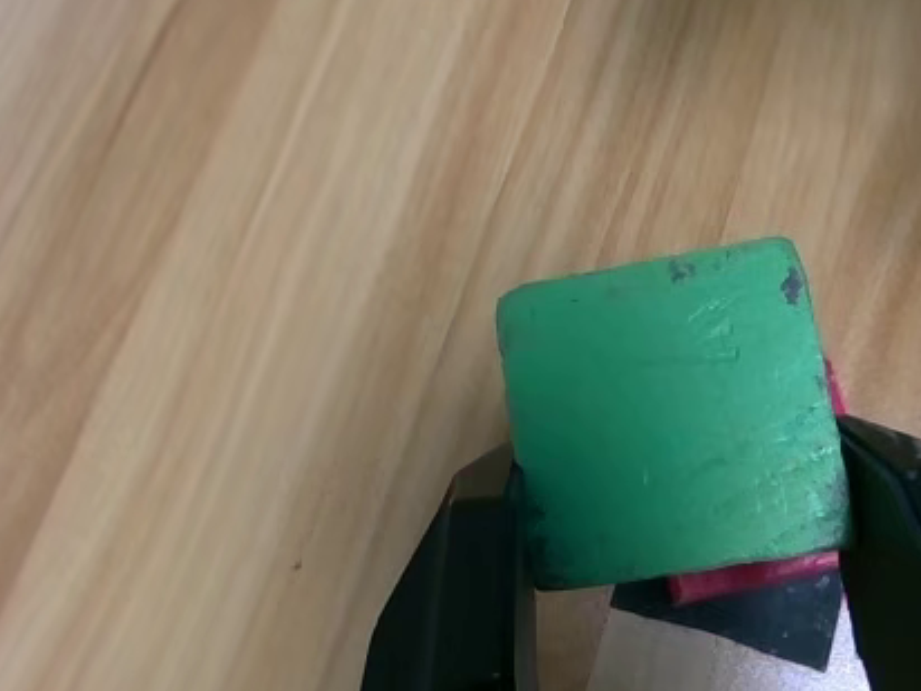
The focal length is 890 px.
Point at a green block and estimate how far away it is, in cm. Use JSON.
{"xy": [673, 412], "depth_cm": 11.6}
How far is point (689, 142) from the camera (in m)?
0.23
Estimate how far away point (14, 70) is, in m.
0.24
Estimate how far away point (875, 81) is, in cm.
22.4
